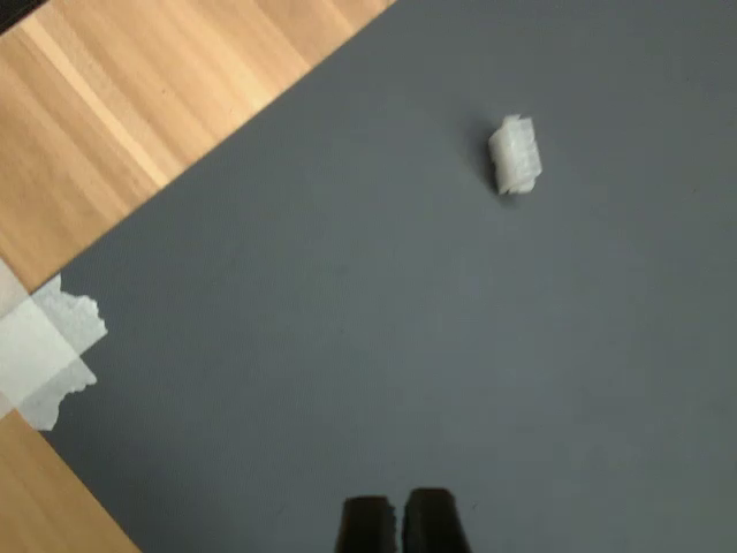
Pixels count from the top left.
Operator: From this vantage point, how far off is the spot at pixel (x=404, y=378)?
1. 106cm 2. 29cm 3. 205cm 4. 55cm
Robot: 2
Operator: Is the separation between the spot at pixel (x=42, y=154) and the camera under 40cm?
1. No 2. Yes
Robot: 2
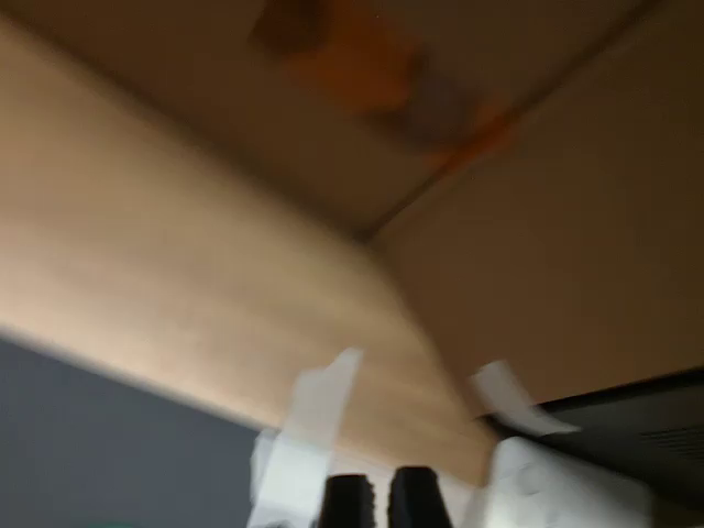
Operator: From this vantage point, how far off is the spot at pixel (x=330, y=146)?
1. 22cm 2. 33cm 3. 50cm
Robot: 2
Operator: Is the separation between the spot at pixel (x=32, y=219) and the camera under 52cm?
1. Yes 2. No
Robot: 1
